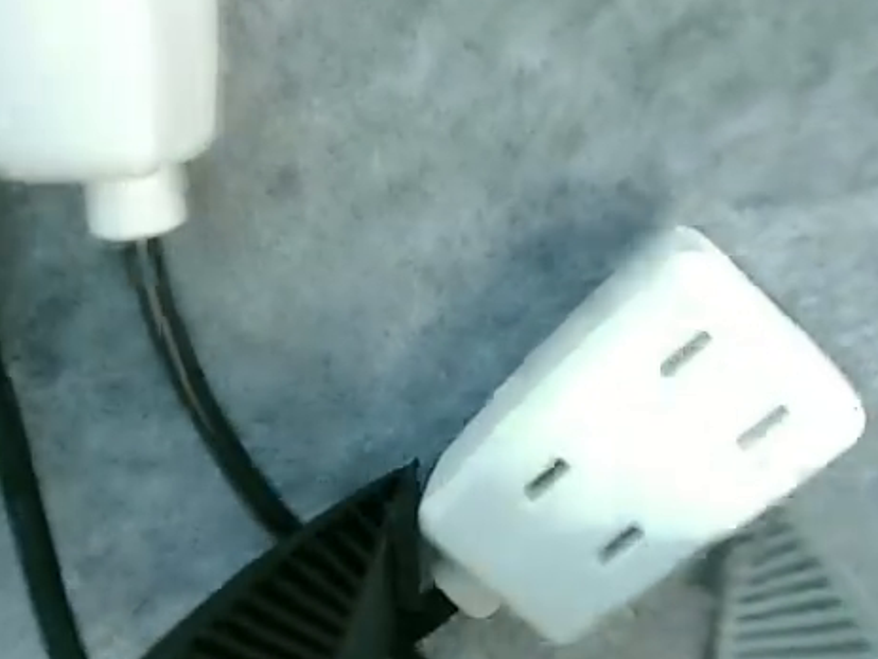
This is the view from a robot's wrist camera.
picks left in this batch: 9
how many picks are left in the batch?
9 picks
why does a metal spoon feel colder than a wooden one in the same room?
Metal conducts heat away from your hand faster than wood does.
Quick one: depth of the white outlet socket at (644, 434) (centimetres)?
roughly 9.6 centimetres
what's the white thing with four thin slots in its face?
It's a power outlet block with two pairs of slots for plugs.
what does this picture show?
A gripper's ridged fingers are around a white outlet block on a mottled grey surface, with black cables and another white object to the left.
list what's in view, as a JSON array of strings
["white power outlet block", "white object with a narrow neck and a cord", "black cable", "ridged gripper fingers", "mottled grey surface"]
narrower than 2 centimetres, the white outlet socket at (644, 434)? (Y/N)
N
